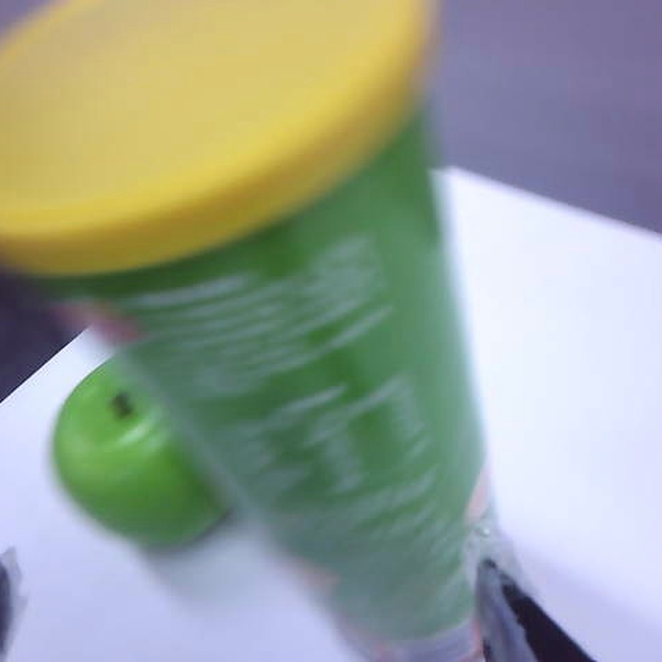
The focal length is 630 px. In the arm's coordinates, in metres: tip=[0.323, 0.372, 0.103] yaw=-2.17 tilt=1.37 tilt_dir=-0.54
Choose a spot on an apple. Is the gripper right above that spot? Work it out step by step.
Apple: pixel (123, 468)
Spot straight below the gripper: below the image
Error right in the image: about -0.080 m
Error up in the image: about 0.087 m
Image right, in the arm's axes = (cos(yaw), sin(yaw)) = (cos(-2.17), sin(-2.17)) = (-0.564, -0.826)
Image up, in the arm's axes = (-sin(yaw), cos(yaw)) = (0.826, -0.564)
Move = error right * image right + error up * image up = -0.080 * (-0.564, -0.826) + 0.087 * (0.826, -0.564) = (0.117, 0.017) m
Target = tip + move = (0.323, 0.372) + (0.117, 0.017) = (0.440, 0.389) m
Length of the move = sqrt(0.117^2 + 0.017^2) = 0.118 m
Lined up (within 0.02 m)? 0.118 >= 0.02, so no
